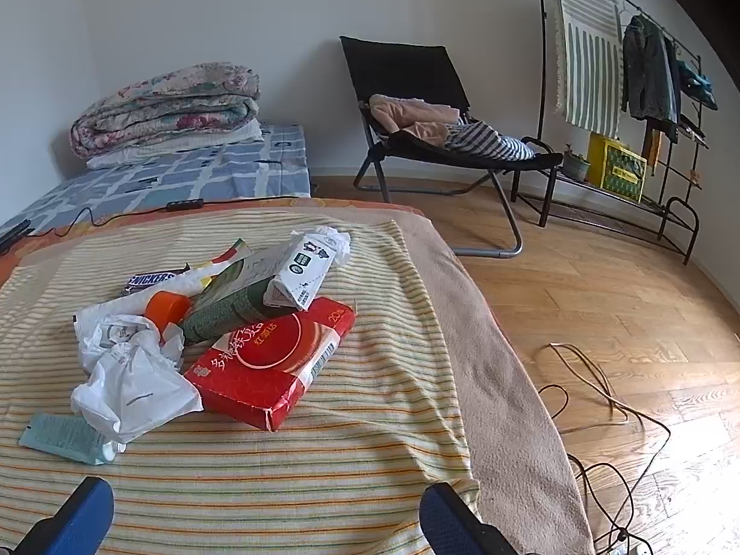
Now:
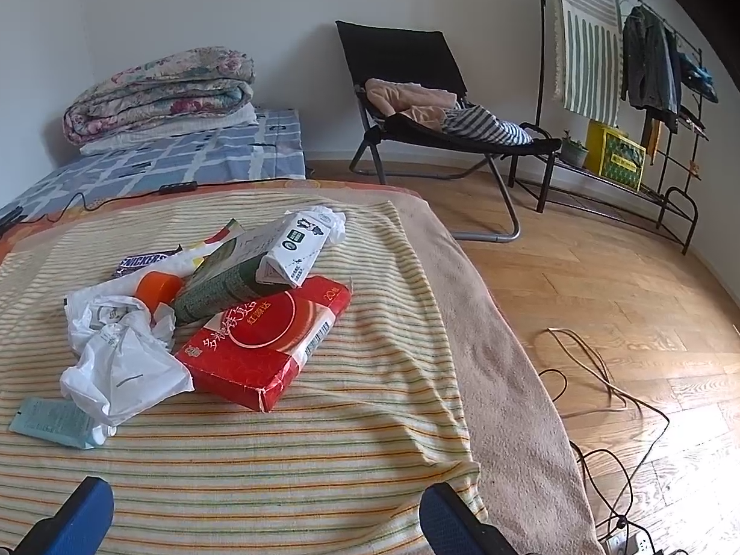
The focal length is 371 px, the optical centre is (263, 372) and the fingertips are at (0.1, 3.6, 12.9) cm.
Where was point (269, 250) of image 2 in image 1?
[277, 273]
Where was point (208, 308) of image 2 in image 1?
[216, 329]
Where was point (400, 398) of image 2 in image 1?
[403, 417]
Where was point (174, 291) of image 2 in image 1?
[183, 311]
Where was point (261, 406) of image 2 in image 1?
[267, 425]
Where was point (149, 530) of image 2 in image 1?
[158, 544]
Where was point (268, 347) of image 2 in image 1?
[274, 367]
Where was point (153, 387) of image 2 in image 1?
[163, 406]
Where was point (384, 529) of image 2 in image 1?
[386, 544]
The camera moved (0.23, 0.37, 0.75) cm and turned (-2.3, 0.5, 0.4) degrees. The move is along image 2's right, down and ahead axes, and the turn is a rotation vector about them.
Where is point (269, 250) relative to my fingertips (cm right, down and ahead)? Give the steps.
Same point in image 1: (277, 273)
Lens distortion: small
Without the rotation = (277, 273) rotated by (2.3, -0.5, -0.4) degrees = (273, 257)
Parallax in y = 257 - 250 = 7 px, too small to triangulate
Depth ~ 21.8 cm
Right of the camera ~ 0.4 cm
Down from the camera ~ -7.5 cm
Offset = (right, down, depth) - fingertips = (0.4, -7.5, 21.8) - (0.1, 3.6, 12.9) = (0.3, -11.1, 8.9) cm
Would closing now pinch that exact spot? no
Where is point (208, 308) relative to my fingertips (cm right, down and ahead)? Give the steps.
Same point in image 1: (216, 329)
Lens distortion: small
Without the rotation = (216, 329) rotated by (2.3, -0.5, -0.4) degrees = (212, 314)
Parallax in y = 314 - 308 = 6 px, too small to triangulate
Depth ~ 25.9 cm
Right of the camera ~ -4.0 cm
Down from the camera ~ -4.6 cm
Offset = (right, down, depth) - fingertips = (-4.0, -4.6, 25.9) - (0.1, 3.6, 12.9) = (-4.1, -8.2, 13.0) cm
Would closing now pinch that exact spot? no
